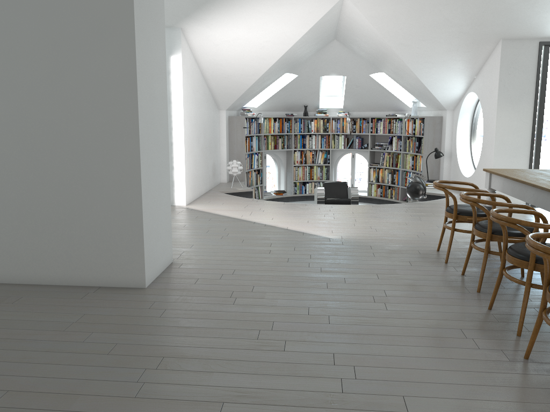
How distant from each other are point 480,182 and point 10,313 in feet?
22.3

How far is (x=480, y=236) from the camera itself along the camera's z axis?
3.71m

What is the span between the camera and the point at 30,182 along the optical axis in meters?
3.70

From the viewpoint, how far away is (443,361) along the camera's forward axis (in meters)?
2.62

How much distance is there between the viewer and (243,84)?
8487 mm

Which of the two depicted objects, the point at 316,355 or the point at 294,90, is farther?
the point at 294,90

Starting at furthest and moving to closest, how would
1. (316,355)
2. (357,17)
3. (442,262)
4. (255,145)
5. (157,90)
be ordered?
(255,145) > (357,17) > (442,262) > (157,90) > (316,355)

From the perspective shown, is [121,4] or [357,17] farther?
[357,17]

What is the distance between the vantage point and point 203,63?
7824 millimetres

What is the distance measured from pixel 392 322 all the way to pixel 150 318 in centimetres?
160

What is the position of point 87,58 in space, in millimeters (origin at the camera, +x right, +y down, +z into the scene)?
(-1383, -985, 3507)

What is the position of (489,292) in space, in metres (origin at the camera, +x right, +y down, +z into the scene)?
(1.64, 0.78, 3.66)

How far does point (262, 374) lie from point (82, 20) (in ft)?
9.05

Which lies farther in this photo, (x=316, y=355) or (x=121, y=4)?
(x=121, y=4)

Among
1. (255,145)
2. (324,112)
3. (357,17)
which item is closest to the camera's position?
(357,17)

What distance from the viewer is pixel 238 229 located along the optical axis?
5.69m

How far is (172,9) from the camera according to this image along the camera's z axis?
6.45 metres

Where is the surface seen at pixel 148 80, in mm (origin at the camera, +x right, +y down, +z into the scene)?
(-992, -872, 3734)

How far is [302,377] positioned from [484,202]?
6.56 feet

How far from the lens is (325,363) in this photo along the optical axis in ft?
8.51

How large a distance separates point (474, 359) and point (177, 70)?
569 centimetres

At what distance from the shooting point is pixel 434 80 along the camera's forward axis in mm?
8095

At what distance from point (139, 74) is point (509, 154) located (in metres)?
5.73
